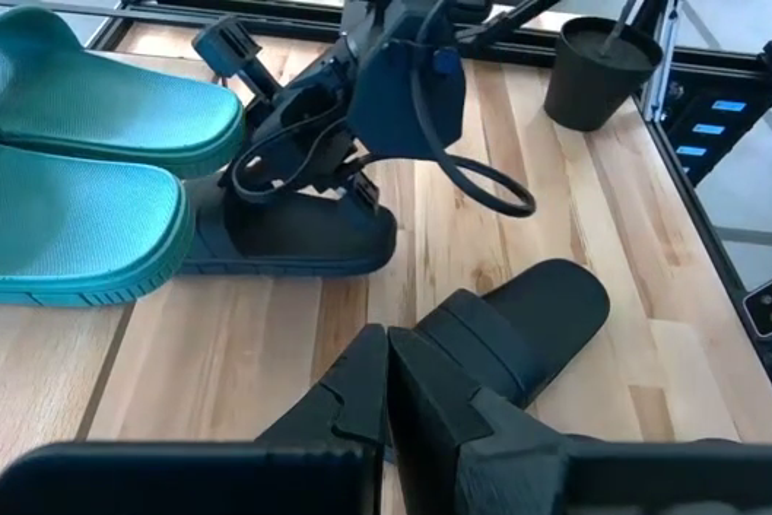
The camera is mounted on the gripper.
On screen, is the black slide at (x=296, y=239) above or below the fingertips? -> above
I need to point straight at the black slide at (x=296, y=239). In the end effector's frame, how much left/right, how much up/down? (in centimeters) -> 5.6 to the left / 5.8 down
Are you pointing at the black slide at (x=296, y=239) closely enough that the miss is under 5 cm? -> no
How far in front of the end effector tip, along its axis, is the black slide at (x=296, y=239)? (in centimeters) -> 28.4
